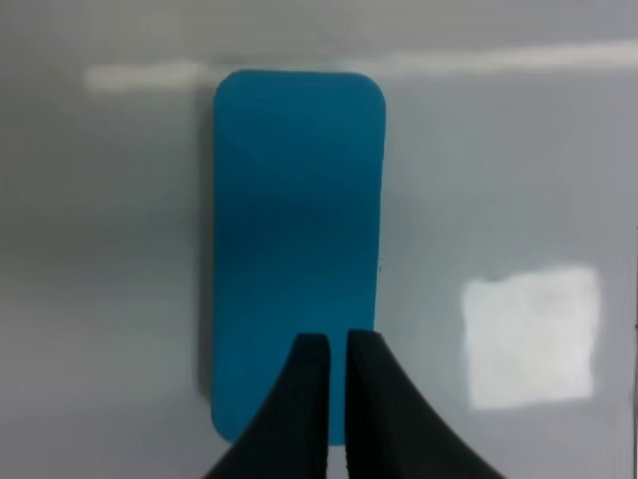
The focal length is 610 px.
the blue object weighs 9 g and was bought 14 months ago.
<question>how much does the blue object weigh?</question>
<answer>9 g</answer>
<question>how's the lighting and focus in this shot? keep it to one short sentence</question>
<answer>it's dim and a bit soft, with bright reflections on the surface.</answer>
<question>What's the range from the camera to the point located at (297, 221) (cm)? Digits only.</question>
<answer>18.3</answer>
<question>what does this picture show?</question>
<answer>a flat blue rounded rectangular object on a shiny pale grey surface, with dark gripper fingers reaching in from the bottom.</answer>
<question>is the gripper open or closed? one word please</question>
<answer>unsure</answer>
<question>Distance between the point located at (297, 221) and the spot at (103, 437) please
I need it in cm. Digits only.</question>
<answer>10.1</answer>
